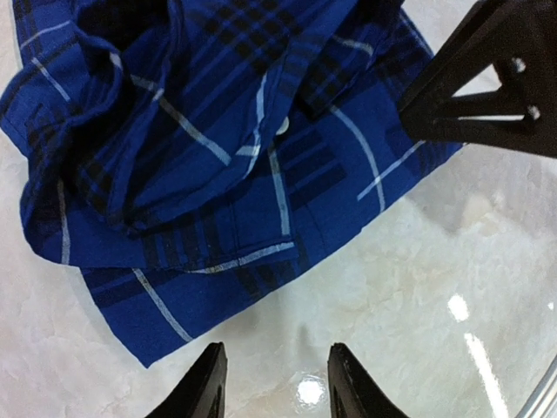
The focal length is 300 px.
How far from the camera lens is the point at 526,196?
21.8 cm

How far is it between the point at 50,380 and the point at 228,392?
12.0 centimetres

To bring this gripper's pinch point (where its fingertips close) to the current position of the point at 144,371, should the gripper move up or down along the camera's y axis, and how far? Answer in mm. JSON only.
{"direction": "down", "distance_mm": 46}

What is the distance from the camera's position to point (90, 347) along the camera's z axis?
14.0cm

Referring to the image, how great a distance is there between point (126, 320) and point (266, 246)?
75 millimetres

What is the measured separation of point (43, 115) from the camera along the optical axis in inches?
4.62

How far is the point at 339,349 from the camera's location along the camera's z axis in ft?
0.276

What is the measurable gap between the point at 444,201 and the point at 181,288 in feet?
0.612

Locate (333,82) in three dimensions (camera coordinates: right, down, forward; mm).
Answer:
(27, -58, 131)

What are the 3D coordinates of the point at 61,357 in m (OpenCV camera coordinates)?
(-0.135, 0.096, 0.135)

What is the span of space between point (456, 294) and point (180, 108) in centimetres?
21.5

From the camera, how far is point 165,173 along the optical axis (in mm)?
106

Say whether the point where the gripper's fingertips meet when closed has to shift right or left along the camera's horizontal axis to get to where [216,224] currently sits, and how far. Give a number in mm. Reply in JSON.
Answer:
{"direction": "left", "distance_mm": 26}

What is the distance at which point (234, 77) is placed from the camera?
11.3 centimetres

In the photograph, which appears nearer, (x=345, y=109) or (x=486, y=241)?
(x=345, y=109)

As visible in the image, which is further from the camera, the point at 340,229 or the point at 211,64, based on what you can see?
the point at 340,229

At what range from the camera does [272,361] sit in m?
0.158

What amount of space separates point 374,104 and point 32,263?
0.227 m

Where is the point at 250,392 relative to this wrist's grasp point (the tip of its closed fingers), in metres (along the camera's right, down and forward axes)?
(-0.016, 0.059, 0.059)

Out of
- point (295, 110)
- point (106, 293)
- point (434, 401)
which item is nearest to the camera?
point (106, 293)

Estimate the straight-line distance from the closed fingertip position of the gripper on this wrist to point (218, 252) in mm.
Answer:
50

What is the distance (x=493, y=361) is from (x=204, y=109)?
28.2 centimetres

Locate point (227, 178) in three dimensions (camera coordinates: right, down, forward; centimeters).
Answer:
(-1.8, -0.9, 10.9)

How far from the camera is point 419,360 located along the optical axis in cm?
17.2

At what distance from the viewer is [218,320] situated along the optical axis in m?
0.132

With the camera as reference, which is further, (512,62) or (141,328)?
(141,328)

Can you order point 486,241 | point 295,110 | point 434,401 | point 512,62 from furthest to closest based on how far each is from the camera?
1. point 486,241
2. point 434,401
3. point 295,110
4. point 512,62
